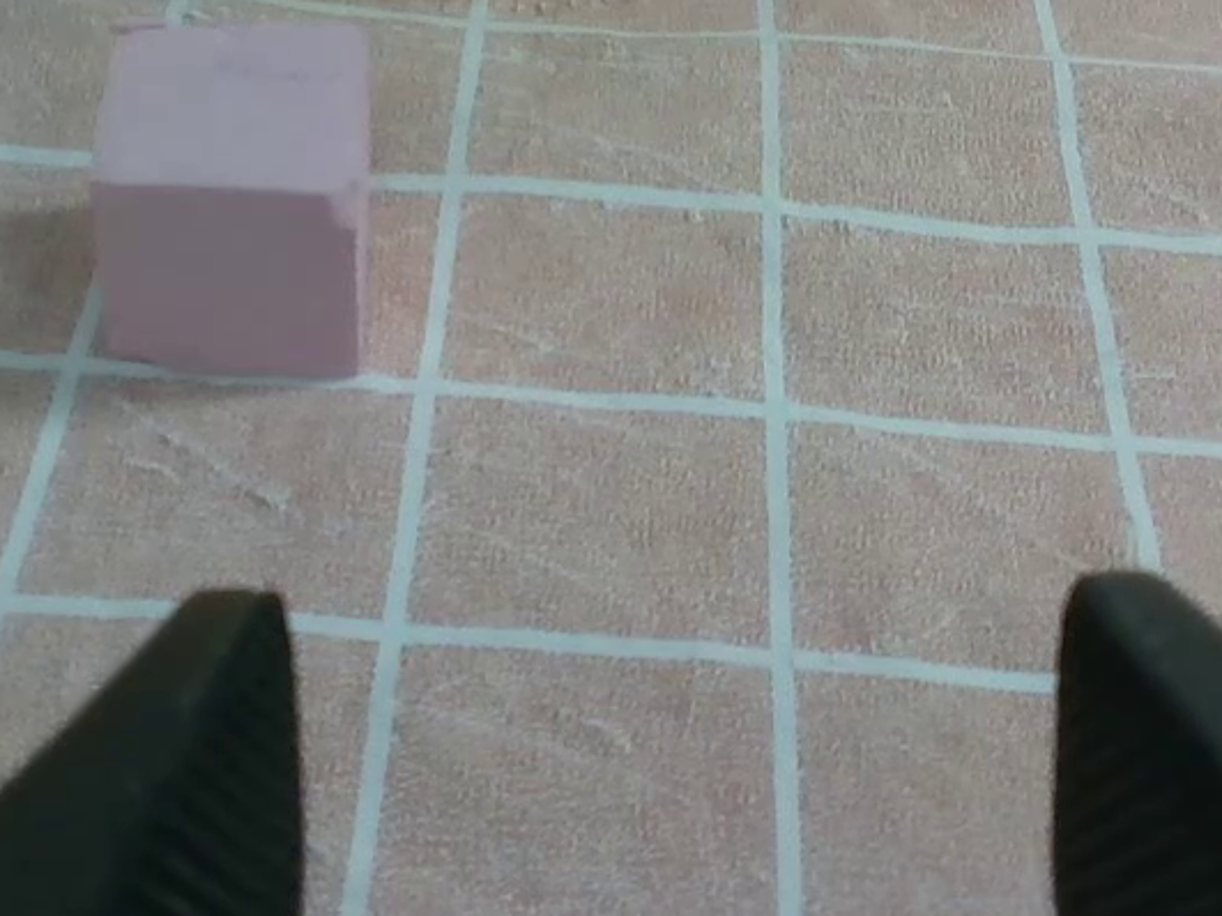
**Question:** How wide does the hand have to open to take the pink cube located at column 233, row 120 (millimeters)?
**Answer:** approximately 35 millimeters

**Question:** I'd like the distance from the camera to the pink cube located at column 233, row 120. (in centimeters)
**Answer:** approximately 27.2 centimeters

